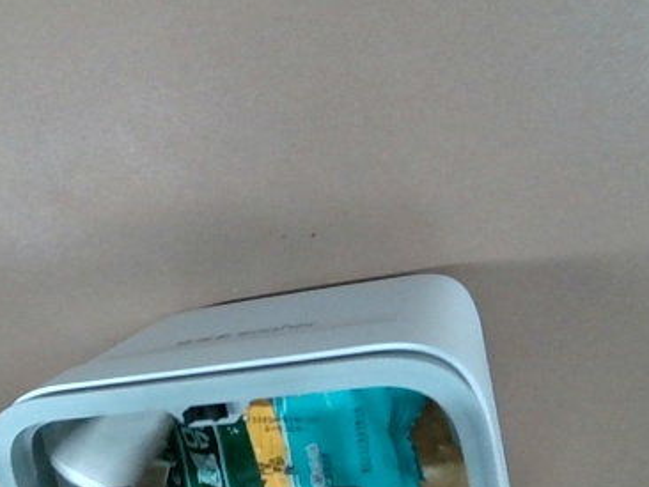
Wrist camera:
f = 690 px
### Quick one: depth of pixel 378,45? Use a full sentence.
Pixel 378,45 has a depth from the camera of 0.275 metres.

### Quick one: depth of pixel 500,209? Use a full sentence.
Pixel 500,209 has a depth from the camera of 0.275 metres.

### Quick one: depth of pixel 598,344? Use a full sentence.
Pixel 598,344 has a depth from the camera of 0.276 metres.

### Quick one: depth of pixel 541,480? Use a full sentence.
Pixel 541,480 has a depth from the camera of 0.289 metres.

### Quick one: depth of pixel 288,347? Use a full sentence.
Pixel 288,347 has a depth from the camera of 0.195 metres.

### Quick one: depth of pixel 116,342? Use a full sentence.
Pixel 116,342 has a depth from the camera of 0.322 metres.

